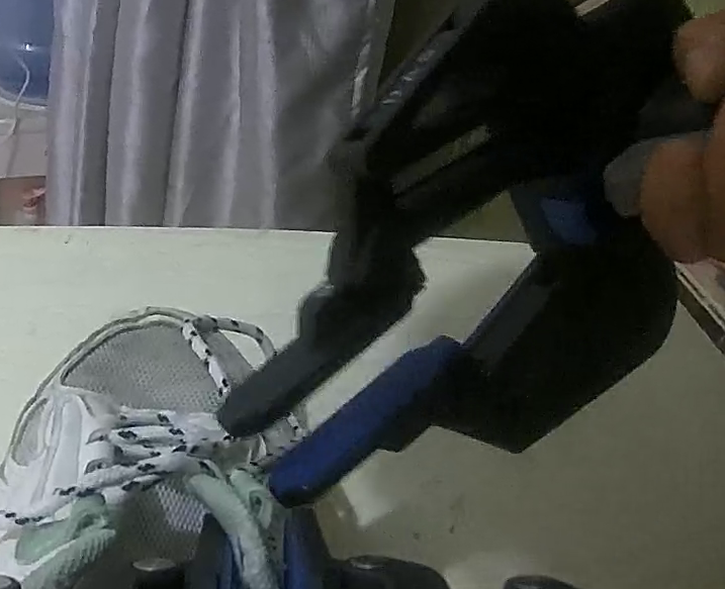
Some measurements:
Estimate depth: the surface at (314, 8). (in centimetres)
67.6 cm
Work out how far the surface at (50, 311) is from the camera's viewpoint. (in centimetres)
32.6 cm
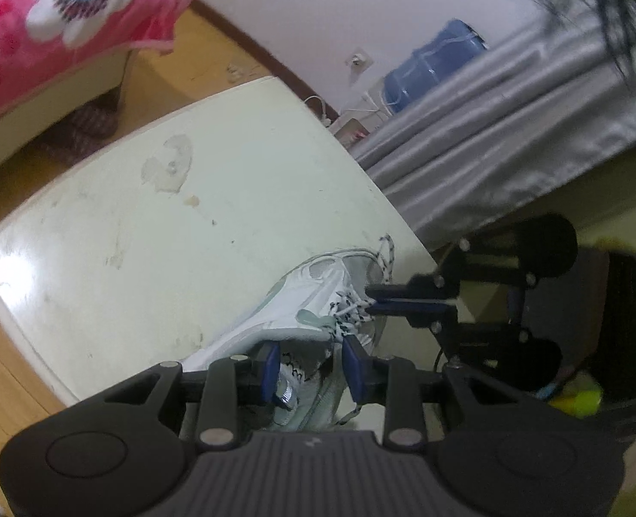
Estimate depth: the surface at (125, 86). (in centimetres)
72.0 cm
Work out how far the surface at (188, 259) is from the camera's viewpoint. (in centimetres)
23.4 cm
